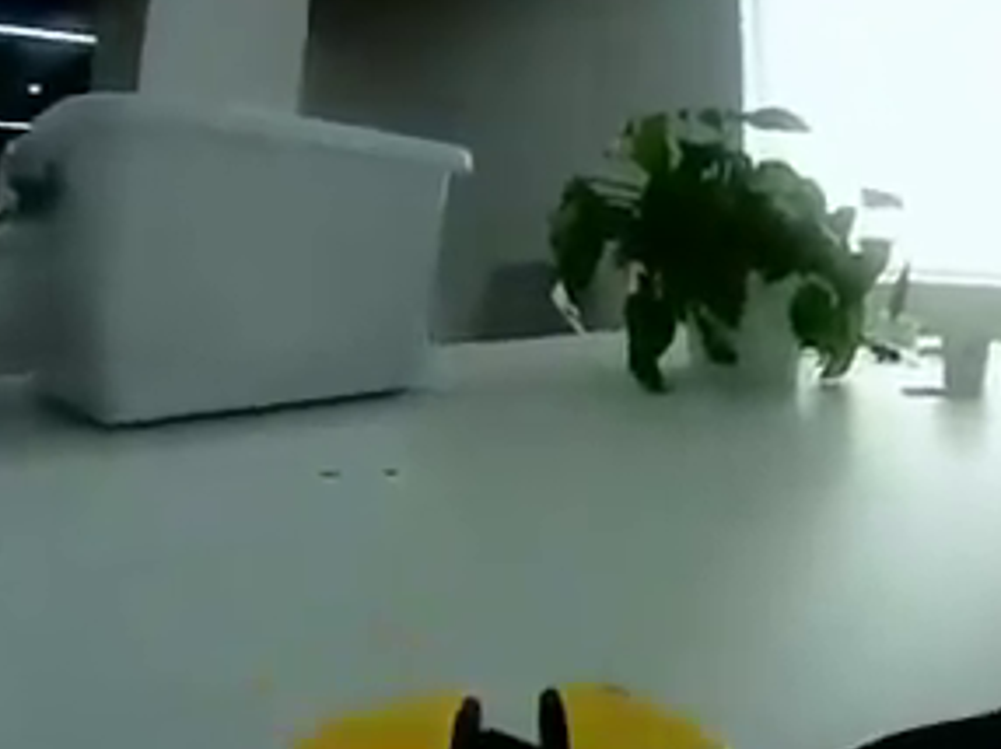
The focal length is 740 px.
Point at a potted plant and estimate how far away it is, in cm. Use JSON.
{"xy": [726, 246], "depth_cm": 76.2}
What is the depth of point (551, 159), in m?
2.955
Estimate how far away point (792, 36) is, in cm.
227.9
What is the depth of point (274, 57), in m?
2.770
